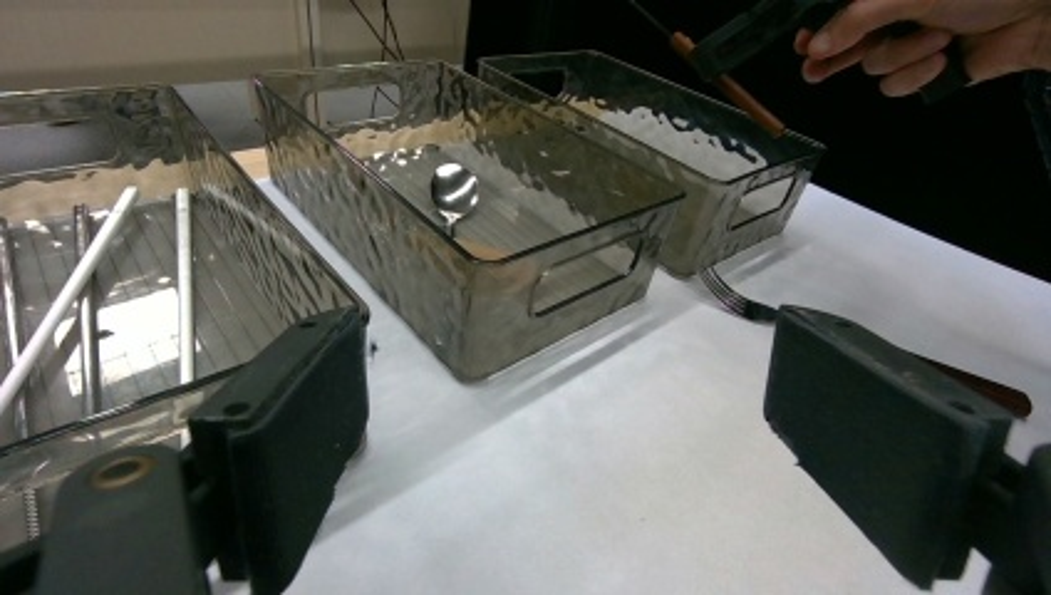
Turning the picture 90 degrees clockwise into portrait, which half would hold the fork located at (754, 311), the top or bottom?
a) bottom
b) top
a
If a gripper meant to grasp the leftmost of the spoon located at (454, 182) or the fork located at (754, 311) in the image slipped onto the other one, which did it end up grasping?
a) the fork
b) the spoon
a
